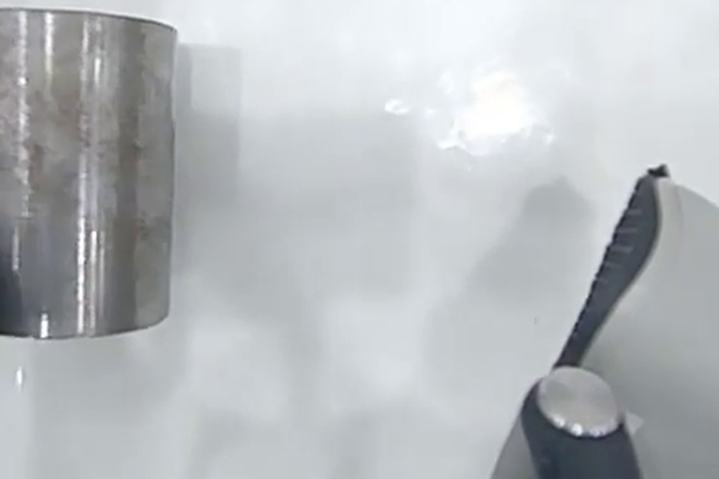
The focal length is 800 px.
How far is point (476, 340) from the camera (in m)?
0.15
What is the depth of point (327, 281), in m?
0.15
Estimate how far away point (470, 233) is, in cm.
14.6
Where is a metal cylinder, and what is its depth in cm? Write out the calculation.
Location: (65, 175)
Edge pixels: (60, 340), (64, 11)
Apparent span = √((64 − 60)² + (340 − 11)²) = 329 px
Physical span ≈ 5.0 cm
Depth = focal length × physical span ÷ apparent span = 800 × 5.0 ÷ 329 = 12.2 cm
